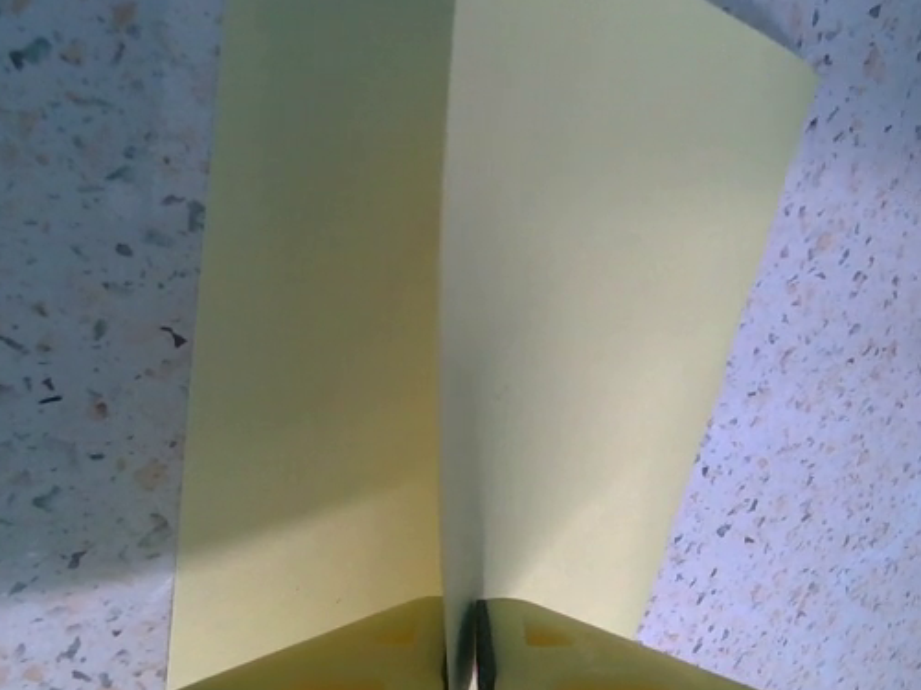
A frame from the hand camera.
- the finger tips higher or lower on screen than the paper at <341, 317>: lower
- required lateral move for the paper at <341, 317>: left
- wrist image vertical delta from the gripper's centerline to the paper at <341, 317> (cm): 3 up
